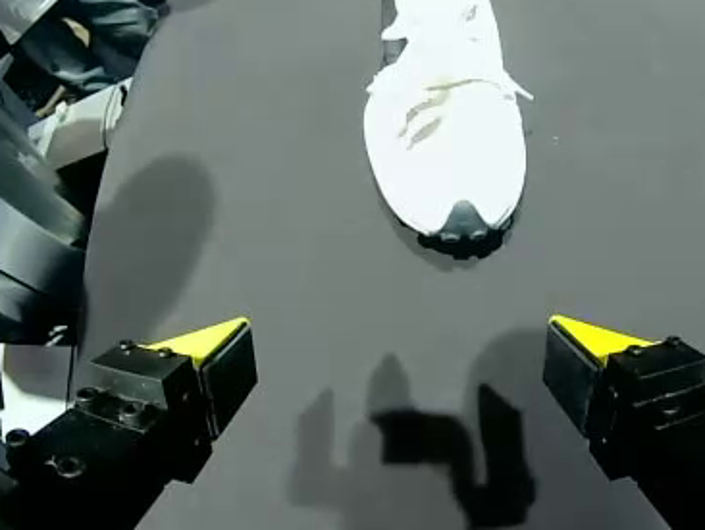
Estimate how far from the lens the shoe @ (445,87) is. Approximately 21.5 centimetres
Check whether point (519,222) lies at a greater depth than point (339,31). No
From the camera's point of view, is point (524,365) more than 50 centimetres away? No
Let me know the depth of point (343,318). Approximately 25.8 centimetres
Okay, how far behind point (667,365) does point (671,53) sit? Approximately 19.5 centimetres
